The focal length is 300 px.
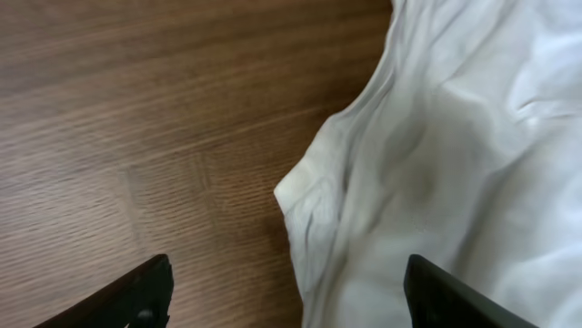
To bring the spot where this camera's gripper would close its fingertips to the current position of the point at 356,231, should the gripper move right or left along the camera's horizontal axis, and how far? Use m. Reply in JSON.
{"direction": "right", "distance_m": 0.036}

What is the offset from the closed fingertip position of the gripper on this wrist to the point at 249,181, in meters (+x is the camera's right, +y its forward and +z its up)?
(-0.021, 0.058, 0.025)

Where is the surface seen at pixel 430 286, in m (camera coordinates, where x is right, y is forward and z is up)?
(0.037, 0.078, -0.033)

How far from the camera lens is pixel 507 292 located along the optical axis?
171 millimetres

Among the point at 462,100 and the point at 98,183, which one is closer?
the point at 98,183

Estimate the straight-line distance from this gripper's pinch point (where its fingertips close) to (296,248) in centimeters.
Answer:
6.2

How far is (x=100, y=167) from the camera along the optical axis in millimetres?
141

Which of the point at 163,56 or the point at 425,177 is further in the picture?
the point at 425,177

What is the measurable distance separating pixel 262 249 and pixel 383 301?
0.234ft

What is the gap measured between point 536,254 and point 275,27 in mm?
201

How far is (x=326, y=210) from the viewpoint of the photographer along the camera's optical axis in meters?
0.159

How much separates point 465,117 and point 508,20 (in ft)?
0.234

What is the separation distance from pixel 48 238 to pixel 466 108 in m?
0.230

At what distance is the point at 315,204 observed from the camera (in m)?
0.159

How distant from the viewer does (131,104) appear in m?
0.144

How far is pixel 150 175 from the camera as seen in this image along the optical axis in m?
0.145

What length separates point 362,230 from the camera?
0.162 metres

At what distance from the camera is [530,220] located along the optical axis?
0.174 m

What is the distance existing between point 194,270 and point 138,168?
57mm

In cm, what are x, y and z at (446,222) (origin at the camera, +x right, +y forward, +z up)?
(9.1, 17.1, -3.4)

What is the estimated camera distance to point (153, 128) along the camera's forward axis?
14.5 cm

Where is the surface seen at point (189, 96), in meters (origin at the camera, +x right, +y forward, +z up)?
(-0.051, 0.149, 0.035)

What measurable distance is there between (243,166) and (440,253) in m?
0.123

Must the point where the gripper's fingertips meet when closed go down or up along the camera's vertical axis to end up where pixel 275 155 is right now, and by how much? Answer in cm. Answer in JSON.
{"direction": "up", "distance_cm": 3.9}

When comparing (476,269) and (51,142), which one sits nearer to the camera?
(51,142)
